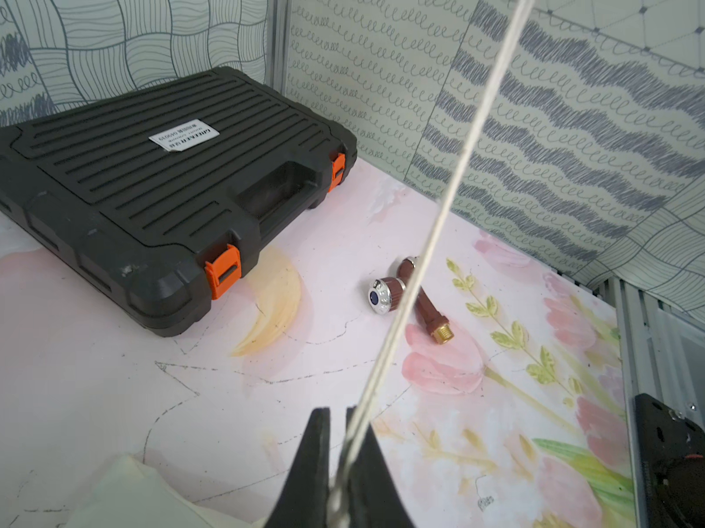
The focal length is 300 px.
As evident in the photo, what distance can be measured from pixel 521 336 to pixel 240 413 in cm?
34.9

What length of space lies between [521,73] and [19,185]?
0.608 meters

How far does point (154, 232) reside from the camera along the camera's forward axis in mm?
252

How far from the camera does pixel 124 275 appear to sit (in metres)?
0.225

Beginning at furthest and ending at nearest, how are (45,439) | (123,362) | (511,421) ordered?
1. (511,421)
2. (123,362)
3. (45,439)

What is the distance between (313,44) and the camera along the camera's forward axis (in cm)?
56.0

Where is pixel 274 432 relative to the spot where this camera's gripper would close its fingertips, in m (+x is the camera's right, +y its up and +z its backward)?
(-0.064, -0.090, -0.163)

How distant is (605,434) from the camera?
34.6 centimetres

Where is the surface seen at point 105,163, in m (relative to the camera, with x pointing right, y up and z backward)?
(-0.252, 0.097, -0.286)

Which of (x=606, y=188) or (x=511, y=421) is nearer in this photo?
(x=511, y=421)

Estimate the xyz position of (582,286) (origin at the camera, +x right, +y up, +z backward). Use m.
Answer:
(0.388, -0.034, -0.524)

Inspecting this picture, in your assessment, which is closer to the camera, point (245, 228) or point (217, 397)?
point (217, 397)

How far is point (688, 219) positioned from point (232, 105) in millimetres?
667

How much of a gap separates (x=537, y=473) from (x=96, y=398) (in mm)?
405

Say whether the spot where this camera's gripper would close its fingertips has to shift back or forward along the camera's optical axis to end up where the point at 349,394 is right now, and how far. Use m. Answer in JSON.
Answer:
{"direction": "forward", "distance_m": 0.200}

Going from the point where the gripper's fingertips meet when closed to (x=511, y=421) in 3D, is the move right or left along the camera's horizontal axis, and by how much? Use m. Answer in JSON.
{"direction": "right", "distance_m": 0.171}

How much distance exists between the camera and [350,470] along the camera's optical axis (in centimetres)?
7.1

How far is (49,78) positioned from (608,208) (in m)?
0.774

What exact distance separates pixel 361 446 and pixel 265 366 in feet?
0.776

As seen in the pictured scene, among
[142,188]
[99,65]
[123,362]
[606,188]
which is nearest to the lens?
[123,362]

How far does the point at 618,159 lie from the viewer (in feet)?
1.444

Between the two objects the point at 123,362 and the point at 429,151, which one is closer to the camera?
the point at 123,362

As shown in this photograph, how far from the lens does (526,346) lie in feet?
1.286

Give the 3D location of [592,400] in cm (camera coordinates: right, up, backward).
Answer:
(28.2, -15.1, -36.9)

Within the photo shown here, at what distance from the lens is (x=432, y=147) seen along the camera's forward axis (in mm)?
563

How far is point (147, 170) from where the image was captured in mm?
295

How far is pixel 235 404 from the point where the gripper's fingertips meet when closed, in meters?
0.207
